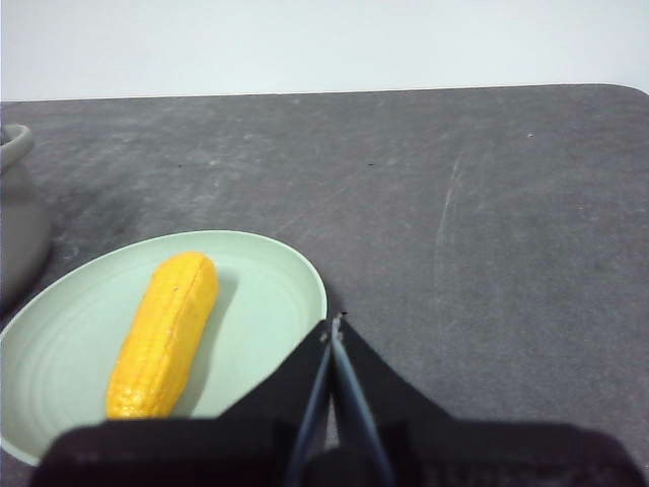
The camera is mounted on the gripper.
Where in the image do you see the corn, and how far from the camera (in cm)?

(166, 330), 26 cm

Work out how far point (84, 118) is from the camera's viewpoint. No need to be exact.

73 cm.

